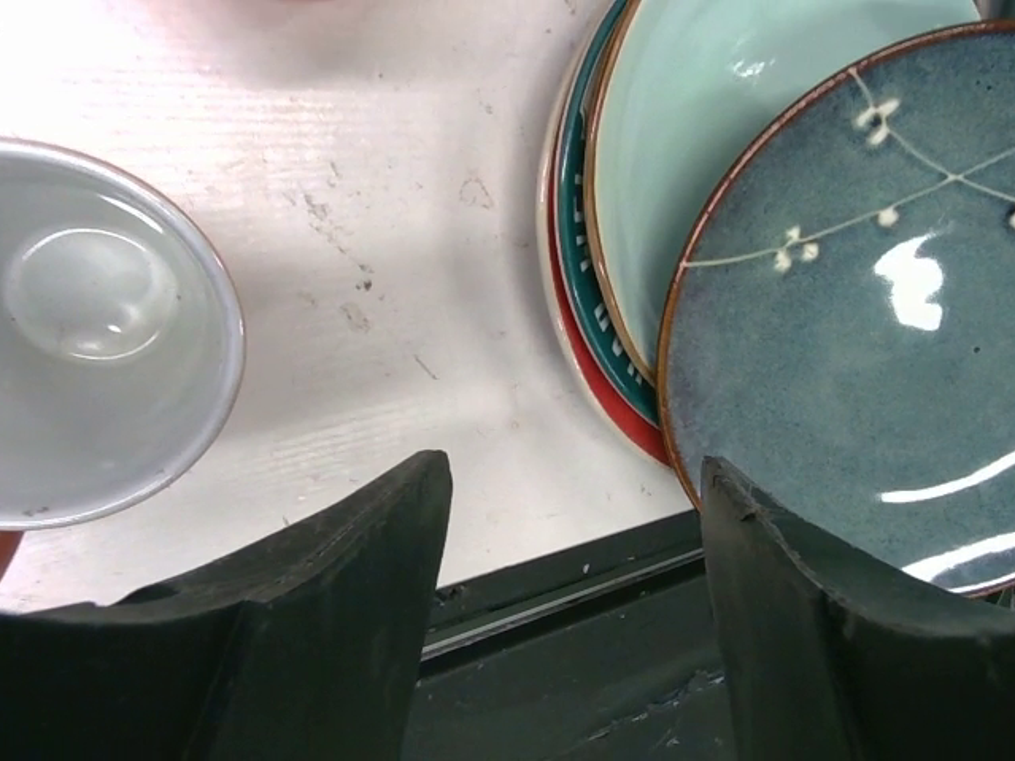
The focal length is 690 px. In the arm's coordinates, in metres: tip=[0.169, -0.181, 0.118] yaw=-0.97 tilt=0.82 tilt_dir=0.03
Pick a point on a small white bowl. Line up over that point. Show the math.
Small white bowl: at (83, 307)
Where the gripper would land: (426, 373)
Offset right in the image ≈ -0.097 m
Offset up in the image ≈ 0.028 m
Image right, in the arm's axes = (cos(yaw), sin(yaw)) = (cos(-0.97), sin(-0.97)) = (0.565, -0.825)
Image up, in the arm's axes = (-sin(yaw), cos(yaw)) = (0.825, 0.565)
Move = offset right · image right + offset up · image up = -0.097 · (0.565, -0.825) + 0.028 · (0.825, 0.565) = (-0.032, 0.096) m
Goal = tip + move = (0.169, -0.181) + (-0.032, 0.096) = (0.137, -0.085) m
Length of the move = √((-0.032)² + 0.096²) = 0.101 m
Lined up before the move (within 0.02 m)? 0.101 ≥ 0.02, so no
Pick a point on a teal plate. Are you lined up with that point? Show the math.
Teal plate: at (574, 251)
Where the gripper would land: (426, 373)
Offset right in the image ≈ 0.039 m
Offset up in the image ≈ 0.042 m
Image right, in the arm's axes = (cos(yaw), sin(yaw)) = (cos(-0.97), sin(-0.97)) = (0.565, -0.825)
Image up, in the arm's axes = (-sin(yaw), cos(yaw)) = (0.825, 0.565)
Move = offset right · image right + offset up · image up = 0.039 · (0.565, -0.825) + 0.042 · (0.825, 0.565) = (0.057, -0.008) m
Goal = tip + move = (0.169, -0.181) + (0.057, -0.008) = (0.226, -0.189) m
Length of the move = √(0.057² + (-0.008)²) = 0.058 m
Lined up (within 0.02 m)? 0.058 ≥ 0.02, so no
